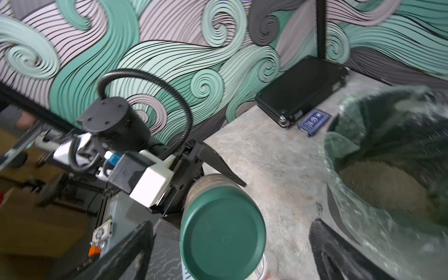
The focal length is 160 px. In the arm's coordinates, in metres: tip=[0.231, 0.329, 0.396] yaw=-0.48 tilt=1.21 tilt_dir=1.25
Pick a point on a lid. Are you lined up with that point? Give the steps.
Lid: at (223, 233)
Where the gripper would land, going straight down: (259, 247)
Gap right in the image ≈ -0.026 m
Gap up in the image ≈ 0.008 m
Image right, in the arm's axes = (cos(yaw), sin(yaw)) = (cos(-0.48), sin(-0.48)) = (0.887, -0.462)
Image up, in the arm's axes = (-sin(yaw), cos(yaw)) = (0.462, 0.887)
Move = gap right × image right + gap up × image up = -0.026 × (0.887, -0.462) + 0.008 × (0.462, 0.887) = (-0.019, 0.019) m
New position = tip + move = (0.231, 0.329) + (-0.019, 0.019) = (0.212, 0.348) m
Length of the move = √((-0.019)² + 0.019²) = 0.027 m
Lined up (within 0.02 m)? 0.027 ≥ 0.02, so no
